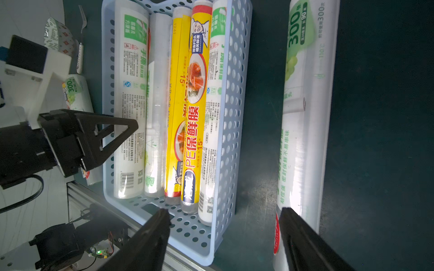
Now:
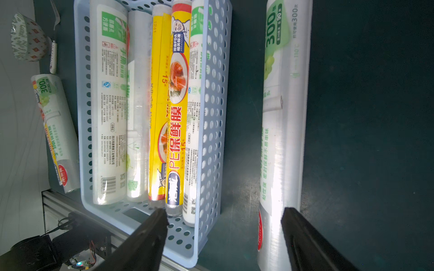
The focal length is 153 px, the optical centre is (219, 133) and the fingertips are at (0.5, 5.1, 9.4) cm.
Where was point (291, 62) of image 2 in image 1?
[315, 63]
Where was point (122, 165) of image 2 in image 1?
[140, 161]
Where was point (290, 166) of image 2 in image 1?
[311, 170]
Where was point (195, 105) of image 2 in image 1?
[213, 105]
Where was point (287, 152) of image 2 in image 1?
[308, 156]
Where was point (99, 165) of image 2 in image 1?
[119, 161]
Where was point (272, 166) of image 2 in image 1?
[292, 169]
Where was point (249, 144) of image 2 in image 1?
[266, 146]
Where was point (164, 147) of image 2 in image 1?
[180, 145]
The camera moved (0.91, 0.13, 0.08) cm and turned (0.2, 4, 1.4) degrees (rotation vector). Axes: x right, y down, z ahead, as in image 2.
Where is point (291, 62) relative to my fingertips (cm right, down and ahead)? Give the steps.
In image 1: (315, 63)
Lens distortion: small
With the camera's turn undone = (315, 63) rotated by (-0.2, -4, -1.4) degrees = (299, 64)
Disparity in x = 299 - 291 = 8 px, too small to triangulate
Depth ≈ 16.0 cm
Right of the camera ≈ 7.5 cm
Down from the camera ≈ -6.9 cm
Offset = (right, down, depth) - fingertips = (7.5, -6.9, 16.0) - (0.5, 5.1, 9.4) = (7.0, -12.0, 6.6) cm
Between the fingers? no
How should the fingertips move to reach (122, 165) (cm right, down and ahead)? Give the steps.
In image 1: (140, 161)
Lens distortion: small
With the camera's turn undone = (140, 161) rotated by (-0.2, -4, -1.4) degrees = (127, 165)
Disparity in x = 127 - 122 = 5 px, too small to triangulate
Depth ≈ 26.4 cm
Right of the camera ≈ -16.8 cm
Down from the camera ≈ 5.2 cm
Offset = (right, down, depth) - fingertips = (-16.8, 5.2, 26.4) - (0.5, 5.1, 9.4) = (-17.3, 0.1, 17.0) cm
Between the fingers? no
